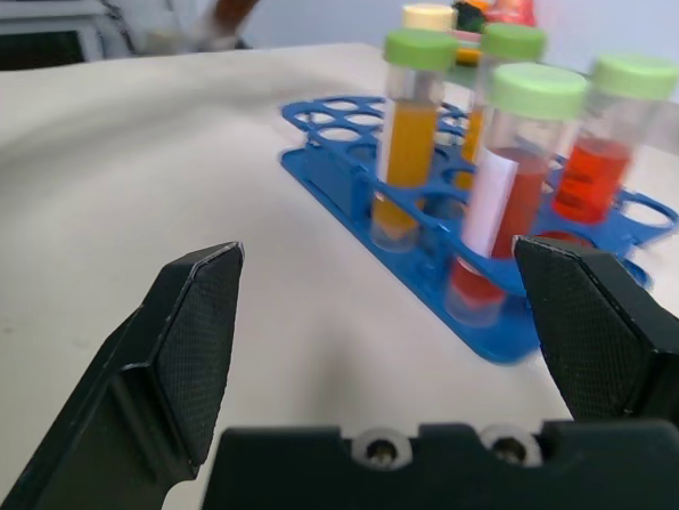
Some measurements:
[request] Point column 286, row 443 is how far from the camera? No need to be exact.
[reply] 5 centimeters.
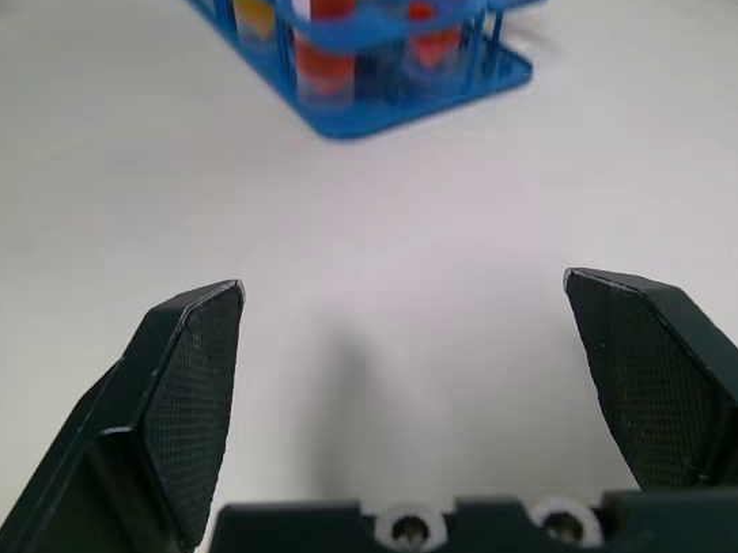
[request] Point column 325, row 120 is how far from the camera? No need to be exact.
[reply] 24 centimeters.
